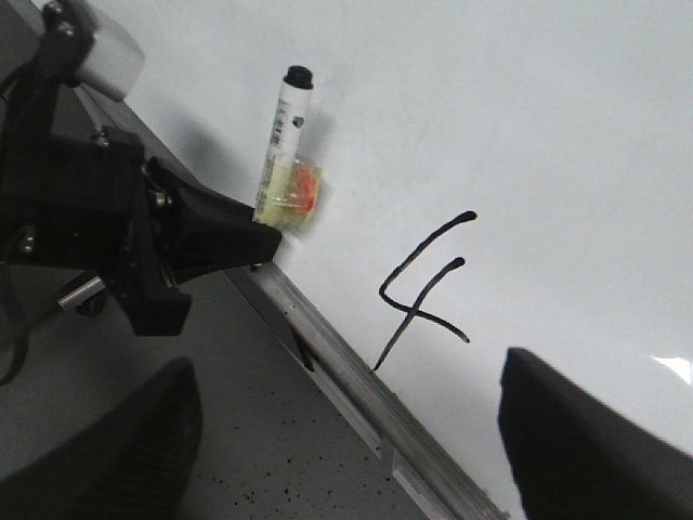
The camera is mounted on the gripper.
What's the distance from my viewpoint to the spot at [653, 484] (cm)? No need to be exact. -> 7 centimetres from the camera.
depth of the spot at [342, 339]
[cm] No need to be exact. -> Looks like 31 centimetres.
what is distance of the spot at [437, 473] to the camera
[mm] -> The camera is 274 millimetres from the spot at [437, 473].
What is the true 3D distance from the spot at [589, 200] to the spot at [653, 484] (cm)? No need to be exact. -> Just about 19 centimetres.
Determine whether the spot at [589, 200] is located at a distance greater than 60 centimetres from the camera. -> No.
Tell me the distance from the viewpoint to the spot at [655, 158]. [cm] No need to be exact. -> Roughly 22 centimetres from the viewpoint.
